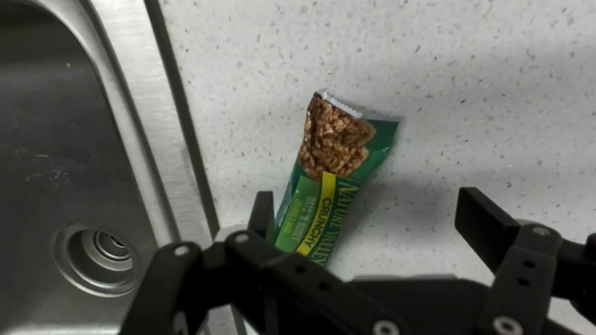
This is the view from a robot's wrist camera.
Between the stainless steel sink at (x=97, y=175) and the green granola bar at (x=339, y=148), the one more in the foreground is the green granola bar.
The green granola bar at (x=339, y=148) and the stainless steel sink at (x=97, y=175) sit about 31.3 centimeters from each other.
